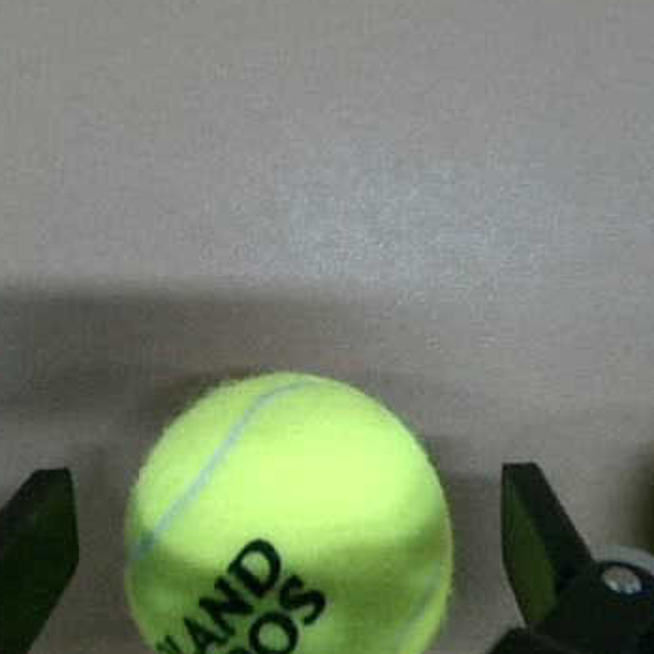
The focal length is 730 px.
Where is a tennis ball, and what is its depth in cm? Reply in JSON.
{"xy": [288, 523], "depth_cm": 12.6}
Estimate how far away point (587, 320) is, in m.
0.192
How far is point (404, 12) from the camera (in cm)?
19.7
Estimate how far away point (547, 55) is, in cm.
19.9
